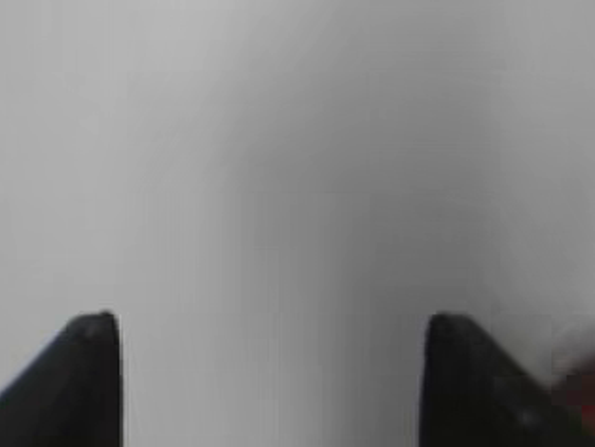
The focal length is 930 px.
The camera is separated from point [450, 288] by 12.7 inches.
From point [349, 366] to point [468, 169] it is 3.1 inches.
Measured in 3D, the distance from point [80, 12] to point [575, 48] is 6.5 inches.
The 3D distance between point [514, 402] and point [450, 288] comes to 9.0 inches.
